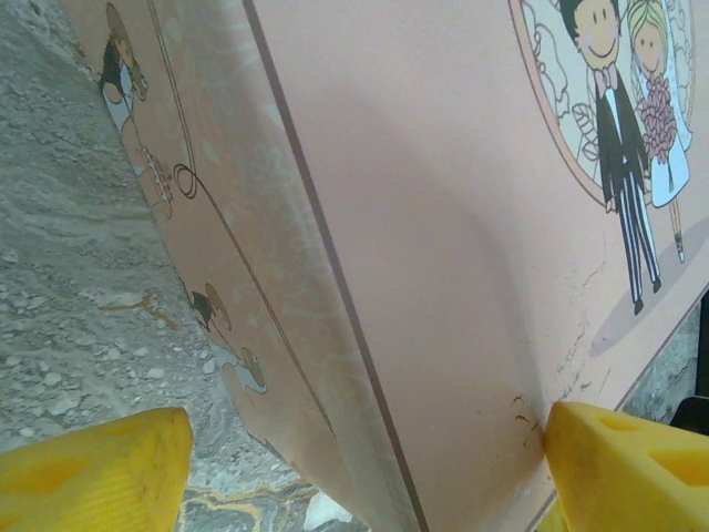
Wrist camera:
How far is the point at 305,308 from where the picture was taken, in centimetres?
6.7 centimetres
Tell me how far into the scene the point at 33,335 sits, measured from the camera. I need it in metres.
0.108 metres
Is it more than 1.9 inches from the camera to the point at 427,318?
yes
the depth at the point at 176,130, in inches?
3.3 inches
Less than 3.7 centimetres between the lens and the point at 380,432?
no
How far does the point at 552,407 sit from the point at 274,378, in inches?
2.3 inches
